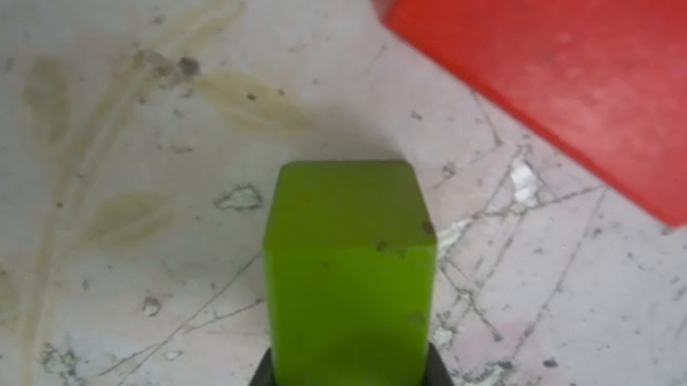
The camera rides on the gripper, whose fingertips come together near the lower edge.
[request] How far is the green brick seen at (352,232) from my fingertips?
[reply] That's about 43 millimetres.
